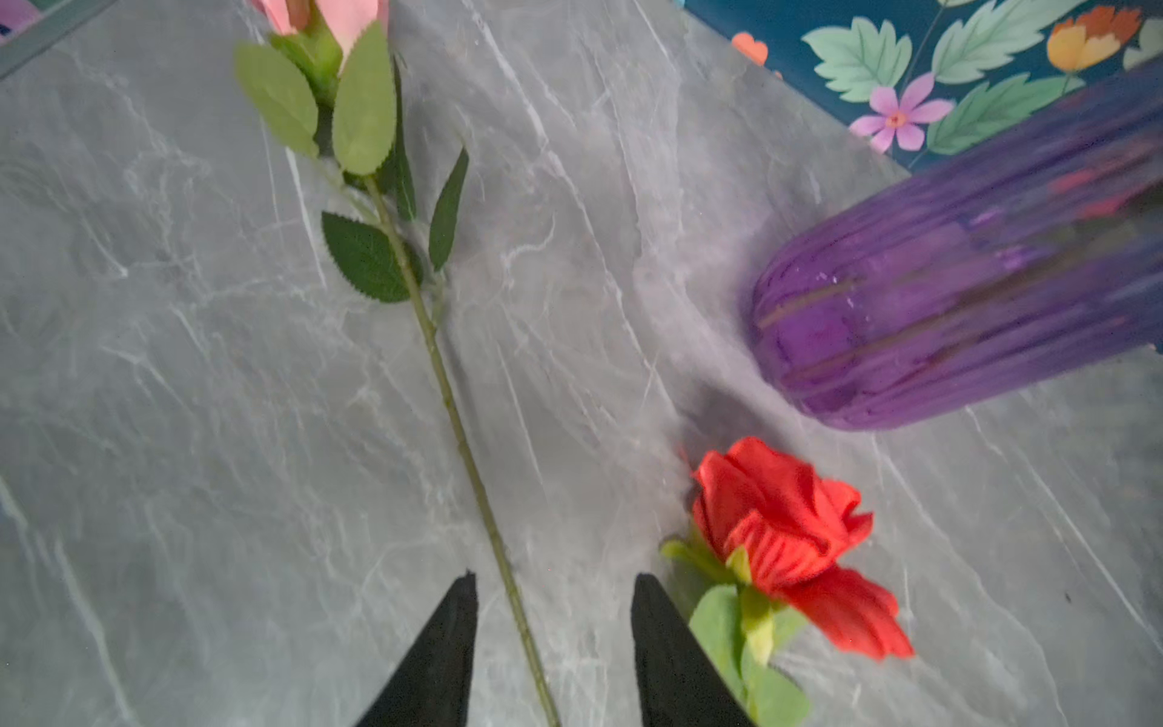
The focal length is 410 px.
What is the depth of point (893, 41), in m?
0.297
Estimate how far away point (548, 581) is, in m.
0.169
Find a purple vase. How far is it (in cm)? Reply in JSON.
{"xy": [979, 281], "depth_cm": 13.8}
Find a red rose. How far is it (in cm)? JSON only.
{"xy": [781, 513], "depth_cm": 15.7}
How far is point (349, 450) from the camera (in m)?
0.162
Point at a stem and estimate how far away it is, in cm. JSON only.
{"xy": [369, 180], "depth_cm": 17.0}
